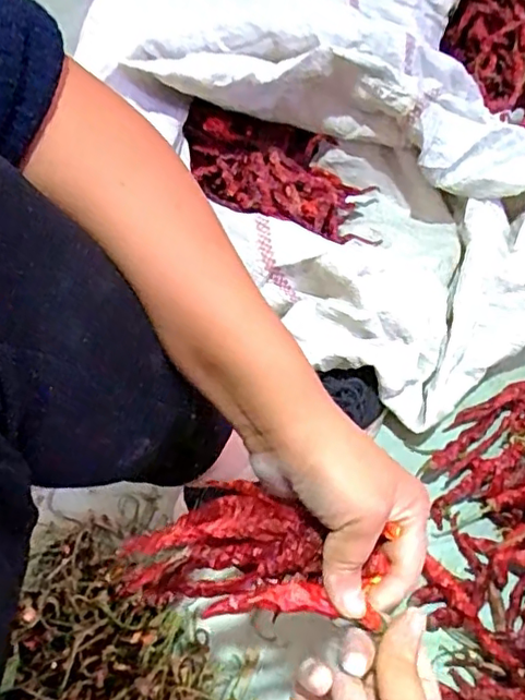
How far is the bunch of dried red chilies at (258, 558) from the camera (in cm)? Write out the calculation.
Edges: (122, 549), (340, 615)
True size ~ 11.5 cm
Size in pixels = sqrt((340 - 122)**2 + (615 - 549)**2) = 228 px
Focal length ~ 620 px
Depth = focal length * true size / size in pixels = 620 * 11.5 / 228 = 31.3 cm
